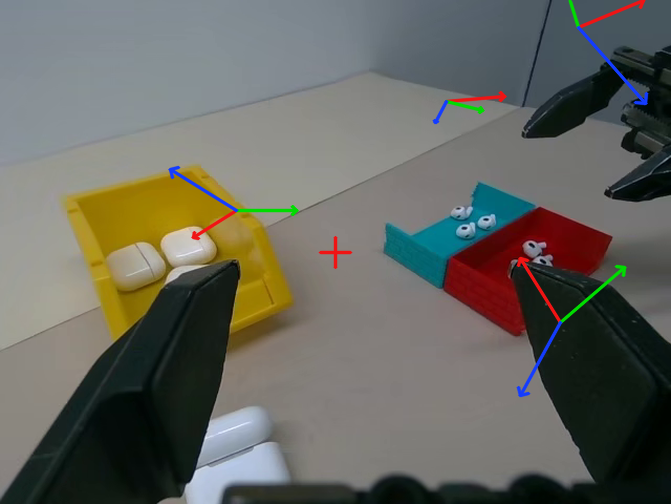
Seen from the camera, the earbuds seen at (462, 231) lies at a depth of 0.38 m.
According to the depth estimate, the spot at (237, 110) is 0.72 m from the camera.
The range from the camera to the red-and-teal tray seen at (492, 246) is 0.36 m.
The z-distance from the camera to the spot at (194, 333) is 0.07 m.
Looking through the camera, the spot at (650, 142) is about 0.25 m away.
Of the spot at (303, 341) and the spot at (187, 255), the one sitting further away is the spot at (187, 255).
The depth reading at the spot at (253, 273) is 0.30 m.
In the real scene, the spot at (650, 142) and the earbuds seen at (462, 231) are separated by 0.16 m, point to point.
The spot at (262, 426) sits 0.21 m from the camera.
